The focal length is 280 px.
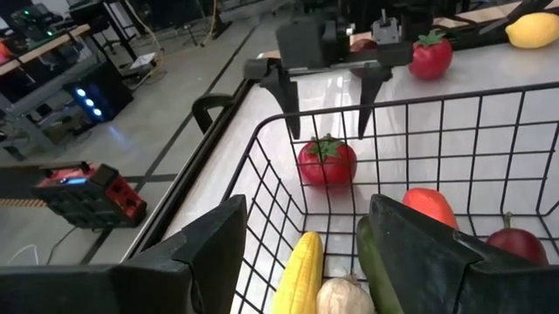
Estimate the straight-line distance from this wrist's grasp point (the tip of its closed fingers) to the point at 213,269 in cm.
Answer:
4.9

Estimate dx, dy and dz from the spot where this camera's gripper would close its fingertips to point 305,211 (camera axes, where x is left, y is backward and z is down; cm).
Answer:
(-1.8, -23.6, 4.4)

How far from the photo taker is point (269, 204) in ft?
1.218

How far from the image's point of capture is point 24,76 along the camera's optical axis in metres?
2.568

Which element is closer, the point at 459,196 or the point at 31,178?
the point at 459,196

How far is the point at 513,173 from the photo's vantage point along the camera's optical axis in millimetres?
303

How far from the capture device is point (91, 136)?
9.302 ft

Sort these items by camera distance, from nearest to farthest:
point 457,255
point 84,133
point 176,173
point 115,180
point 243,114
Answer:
point 457,255
point 243,114
point 115,180
point 176,173
point 84,133

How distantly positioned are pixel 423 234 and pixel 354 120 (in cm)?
39.7

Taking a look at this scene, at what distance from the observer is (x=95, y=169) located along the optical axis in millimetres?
1504

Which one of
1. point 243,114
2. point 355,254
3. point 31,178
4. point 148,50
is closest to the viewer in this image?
point 355,254

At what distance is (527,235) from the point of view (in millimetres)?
220

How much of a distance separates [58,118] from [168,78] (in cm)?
121.4

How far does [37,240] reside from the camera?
183.5cm

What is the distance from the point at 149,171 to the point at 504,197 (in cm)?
215.5

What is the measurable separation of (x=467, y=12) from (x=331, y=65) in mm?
537

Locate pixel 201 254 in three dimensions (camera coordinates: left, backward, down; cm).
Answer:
(1.8, -6.3, 2.1)

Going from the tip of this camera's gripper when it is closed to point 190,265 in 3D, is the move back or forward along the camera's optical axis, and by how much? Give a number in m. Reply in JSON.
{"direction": "back", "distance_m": 0.051}

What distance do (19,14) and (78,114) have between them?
1.154 meters

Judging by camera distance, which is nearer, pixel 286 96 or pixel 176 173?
pixel 286 96

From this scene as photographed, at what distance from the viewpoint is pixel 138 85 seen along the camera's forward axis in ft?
11.606

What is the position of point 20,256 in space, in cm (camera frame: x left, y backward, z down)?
(164.5, -176.2, 61.1)

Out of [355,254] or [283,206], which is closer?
[355,254]

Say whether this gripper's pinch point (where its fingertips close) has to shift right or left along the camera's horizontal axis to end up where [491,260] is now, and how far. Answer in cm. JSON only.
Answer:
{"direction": "right", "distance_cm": 3.4}

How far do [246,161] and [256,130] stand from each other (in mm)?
179

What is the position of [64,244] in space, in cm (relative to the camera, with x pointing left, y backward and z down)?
(134.9, -173.1, 52.6)

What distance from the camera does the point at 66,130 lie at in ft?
9.771
